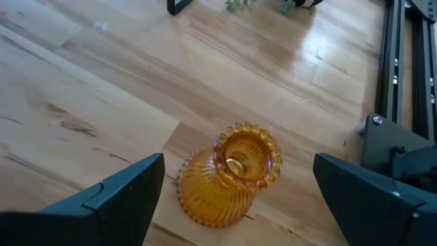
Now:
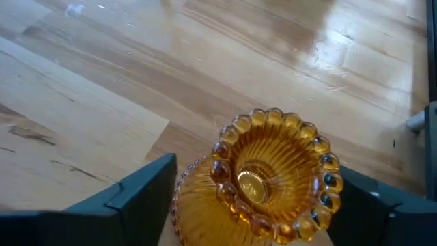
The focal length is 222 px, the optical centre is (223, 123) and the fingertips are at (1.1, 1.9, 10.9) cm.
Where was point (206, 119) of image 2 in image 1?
[207, 120]
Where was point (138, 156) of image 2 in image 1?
[158, 147]
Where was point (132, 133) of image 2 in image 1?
[153, 129]
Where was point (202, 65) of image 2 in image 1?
[203, 77]
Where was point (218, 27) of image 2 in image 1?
[215, 46]
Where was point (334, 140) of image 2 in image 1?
[300, 138]
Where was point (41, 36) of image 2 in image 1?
[76, 49]
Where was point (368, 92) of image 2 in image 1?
[330, 103]
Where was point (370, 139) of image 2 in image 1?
[327, 138]
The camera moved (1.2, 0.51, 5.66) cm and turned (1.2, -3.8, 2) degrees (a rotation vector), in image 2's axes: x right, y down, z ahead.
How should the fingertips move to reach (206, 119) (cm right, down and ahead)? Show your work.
In image 1: (207, 120)
Lens distortion: small
Corrected for the turn = (207, 120) rotated by (-1.2, 3.8, -2) degrees = (222, 125)
Disparity in x = 222 - 206 = 16 px
Pixels from centre = 222 - 223 = -1 px
Depth = (focal length × move right - pixels from centre × move ahead) / disparity = (222 × 1.2 - (-1) × 5.66) / 16 = (266.4 - (-5.66)) / 16 = 272.06 / 16 = 17.0 cm
Right of the camera = (x - centre x) × depth / focal length = (206 - 223) × 17.0 / 222 = -1.3 cm
Down from the camera = (y - centre y) × depth / focal length = (119 - 123) × 17.0 / 222 = -0.3 cm
From the fingertips = (right, down, depth) - fingertips = (-1.3, -0.3, 17.0) - (1.1, 1.9, 10.9) = (-2.4, -2.2, 6.1) cm
Between the fingers? no
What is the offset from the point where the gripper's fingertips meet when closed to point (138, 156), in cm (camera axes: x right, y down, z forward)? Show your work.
In image 1: (158, 147)
Lens distortion: small
Corrected for the turn = (158, 147) rotated by (-1.2, 3.8, -2) degrees = (174, 153)
Disparity in x = 174 - 138 = 36 px
Pixels from centre = 174 - 223 = -49 px
Depth = (focal length × move right - pixels from centre × move ahead) / disparity = (222 × 1.2 - (-49) × 5.66) / 36 = (266.4 - (-277.34)) / 36 = 543.74 / 36 = 15.1 cm
Right of the camera = (x - centre x) × depth / focal length = (138 - 223) × 15.1 / 222 = -5.8 cm
Down from the camera = (y - centre y) × depth / focal length = (156 - 123) × 15.1 / 222 = 2.2 cm
From the fingertips = (right, down, depth) - fingertips = (-5.8, 2.2, 15.1) - (1.1, 1.9, 10.9) = (-6.9, 0.3, 4.2) cm
Between the fingers? no
